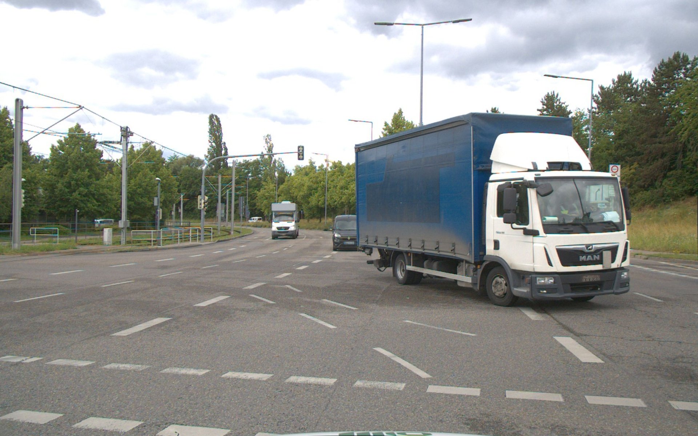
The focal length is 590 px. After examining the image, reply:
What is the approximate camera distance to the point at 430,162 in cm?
1321

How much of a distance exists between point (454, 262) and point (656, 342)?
17.5ft

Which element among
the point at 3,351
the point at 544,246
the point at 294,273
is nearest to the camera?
the point at 3,351

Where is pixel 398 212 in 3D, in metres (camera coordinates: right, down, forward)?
(1.11, -0.06, 14.86)

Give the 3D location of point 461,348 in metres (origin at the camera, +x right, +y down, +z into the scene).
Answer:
(1.33, 1.60, 7.32)

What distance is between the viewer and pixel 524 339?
25.9ft

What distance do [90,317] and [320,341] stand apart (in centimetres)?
445

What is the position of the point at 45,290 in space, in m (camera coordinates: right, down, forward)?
(-7.23, 1.70, 13.72)

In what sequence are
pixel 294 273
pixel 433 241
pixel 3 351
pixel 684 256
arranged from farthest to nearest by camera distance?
pixel 684 256
pixel 294 273
pixel 433 241
pixel 3 351

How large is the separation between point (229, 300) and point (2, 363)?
18.7ft

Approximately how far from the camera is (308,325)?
29.6 ft

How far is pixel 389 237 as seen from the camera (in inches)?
608

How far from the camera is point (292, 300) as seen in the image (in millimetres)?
12076

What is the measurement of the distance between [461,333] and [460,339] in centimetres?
39

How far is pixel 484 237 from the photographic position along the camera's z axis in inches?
460

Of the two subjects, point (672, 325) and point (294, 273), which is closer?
point (672, 325)

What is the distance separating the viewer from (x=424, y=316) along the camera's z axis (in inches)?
391

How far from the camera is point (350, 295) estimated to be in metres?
12.9

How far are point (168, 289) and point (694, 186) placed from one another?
5105 cm

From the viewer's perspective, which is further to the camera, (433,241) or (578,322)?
(433,241)

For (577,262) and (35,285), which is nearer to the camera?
(577,262)

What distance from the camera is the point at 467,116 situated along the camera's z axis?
12.4 meters

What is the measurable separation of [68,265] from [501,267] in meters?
17.6
